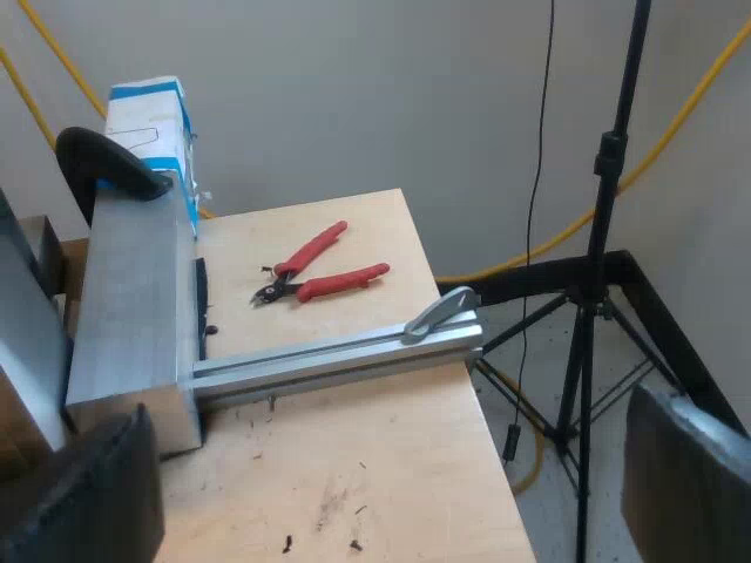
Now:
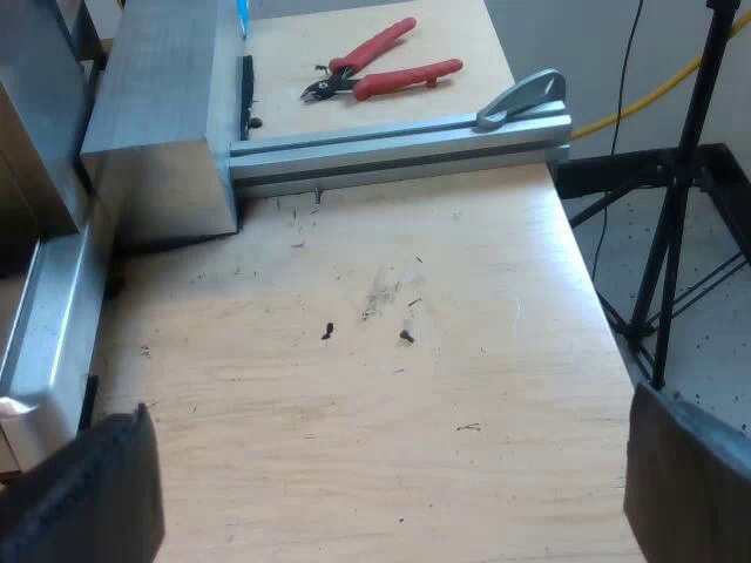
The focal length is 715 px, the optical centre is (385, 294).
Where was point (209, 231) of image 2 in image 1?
[177, 448]
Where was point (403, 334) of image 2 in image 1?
[352, 544]
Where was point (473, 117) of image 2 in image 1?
[401, 329]
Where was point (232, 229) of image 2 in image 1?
[198, 444]
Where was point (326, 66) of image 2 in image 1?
[271, 268]
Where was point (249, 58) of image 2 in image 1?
[201, 260]
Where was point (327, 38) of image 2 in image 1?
[270, 237]
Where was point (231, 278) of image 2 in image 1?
[199, 494]
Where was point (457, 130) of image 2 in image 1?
[388, 342]
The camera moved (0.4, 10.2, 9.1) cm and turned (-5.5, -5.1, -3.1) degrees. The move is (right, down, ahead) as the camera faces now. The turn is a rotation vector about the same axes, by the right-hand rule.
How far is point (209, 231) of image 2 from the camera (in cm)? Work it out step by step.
In image 1: (177, 448)
Lens distortion: small
Without the rotation = (177, 448) rotated by (5.5, 5.1, 3.1) degrees = (241, 366)
Parallax in y = 366 - 231 = 135 px
Pixels from centre = 366 - 294 = 72 px
Depth = (focal length * move down - pixels from centre * move ahead) / parallax = (715 * 10.2 - 72 * 9.1) / 135 = (7293 - 655.2) / 135 = 6637.8 / 135 = 49.2 cm
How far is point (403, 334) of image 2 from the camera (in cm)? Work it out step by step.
In image 1: (352, 544)
Lens distortion: small
Without the rotation = (352, 544) rotated by (5.5, 5.1, 3.1) degrees = (404, 469)
Parallax in y = 469 - 334 = 135 px
Pixels from centre = 469 - 294 = 175 px
Depth = (focal length * move down - pixels from centre * move ahead) / parallax = (715 * 10.2 - 175 * 9.1) / 135 = (7293 - 1592.5) / 135 = 5700.5 / 135 = 42.2 cm
